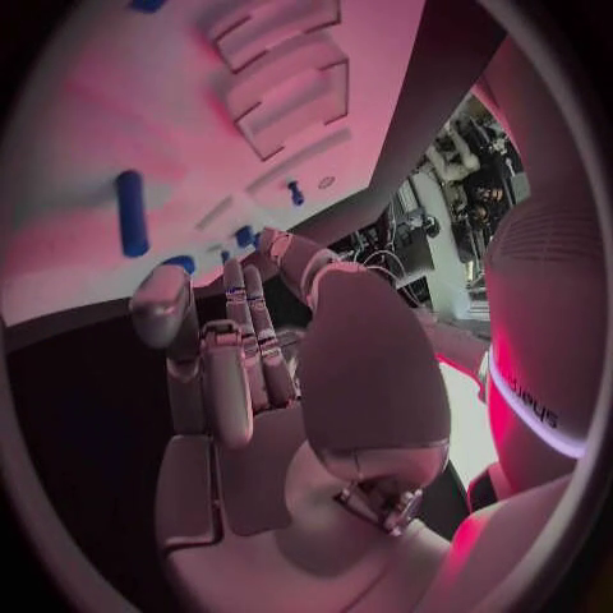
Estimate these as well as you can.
does the point at (350, 221) exceed 23 centimetres in distance from the camera Answer: yes
Please determine whether the point at (374, 194) is closer to the camera than the point at (262, 170). Answer: no
I'd like the distance from the camera to the point at (213, 180). Answer: I'd estimate 11.8 centimetres.
how far is it the point at (344, 175) to the point at (355, 116) Answer: They're about 9.4 centimetres apart.
